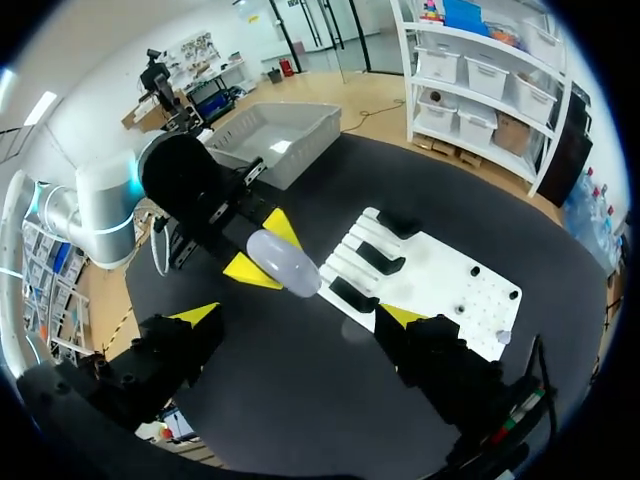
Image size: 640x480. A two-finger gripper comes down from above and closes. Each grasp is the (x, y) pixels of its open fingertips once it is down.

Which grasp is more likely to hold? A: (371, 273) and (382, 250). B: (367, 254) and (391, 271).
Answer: A

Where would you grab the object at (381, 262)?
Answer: [[371, 275], [386, 251]]

